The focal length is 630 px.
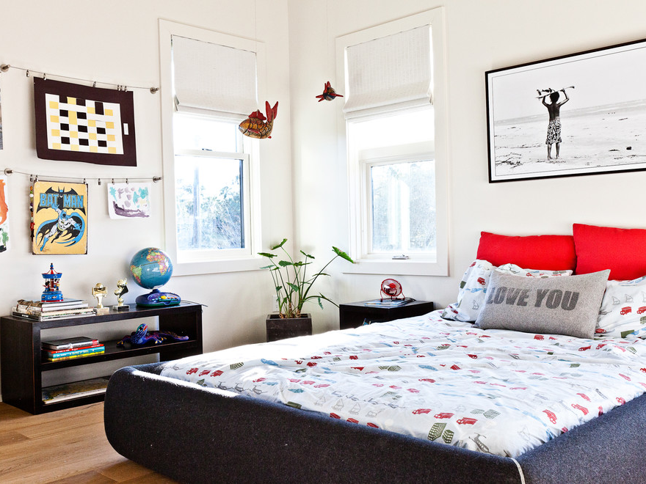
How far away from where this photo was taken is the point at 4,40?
3548mm

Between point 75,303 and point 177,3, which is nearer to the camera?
point 75,303

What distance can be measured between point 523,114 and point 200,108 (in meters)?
2.13

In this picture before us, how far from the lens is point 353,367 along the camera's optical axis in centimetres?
230

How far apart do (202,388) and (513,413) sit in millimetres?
1042

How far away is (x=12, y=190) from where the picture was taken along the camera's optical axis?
11.7 feet

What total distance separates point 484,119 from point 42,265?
9.03ft

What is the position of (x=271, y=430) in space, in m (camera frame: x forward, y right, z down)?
(1.85, -0.15, 0.55)

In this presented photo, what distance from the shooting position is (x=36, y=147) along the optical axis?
3.64 metres

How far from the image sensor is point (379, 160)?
14.8 feet

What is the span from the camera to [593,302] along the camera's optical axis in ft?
9.25

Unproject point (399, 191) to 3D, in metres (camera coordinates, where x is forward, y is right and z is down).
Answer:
(4.42, 0.53, -0.35)

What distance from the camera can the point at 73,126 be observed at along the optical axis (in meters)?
3.78

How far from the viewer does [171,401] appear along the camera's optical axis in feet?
7.25

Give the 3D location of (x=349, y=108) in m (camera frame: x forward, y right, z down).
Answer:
(4.49, 0.19, -0.94)

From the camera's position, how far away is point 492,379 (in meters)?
2.06

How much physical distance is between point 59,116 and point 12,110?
252mm

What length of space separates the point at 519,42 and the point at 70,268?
9.71 ft

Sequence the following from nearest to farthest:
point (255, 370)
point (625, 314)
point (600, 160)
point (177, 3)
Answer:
point (255, 370)
point (625, 314)
point (600, 160)
point (177, 3)

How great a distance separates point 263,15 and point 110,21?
1.26 m

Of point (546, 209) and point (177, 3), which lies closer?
point (546, 209)

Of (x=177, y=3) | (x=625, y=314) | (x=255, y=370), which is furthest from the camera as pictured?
(x=177, y=3)
